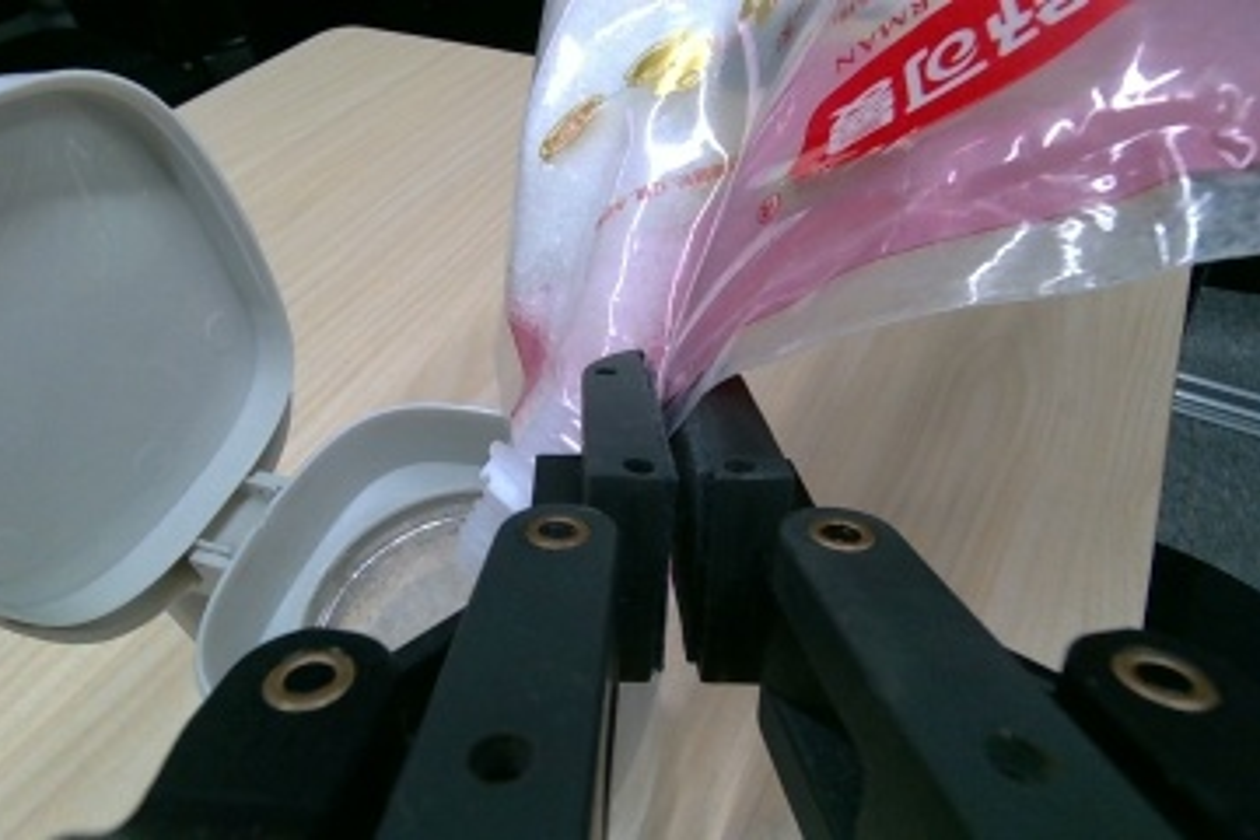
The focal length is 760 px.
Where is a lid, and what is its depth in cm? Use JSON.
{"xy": [78, 334], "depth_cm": 12.0}
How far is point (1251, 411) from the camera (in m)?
1.099
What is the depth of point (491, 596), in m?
0.067
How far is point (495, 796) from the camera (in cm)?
4.9
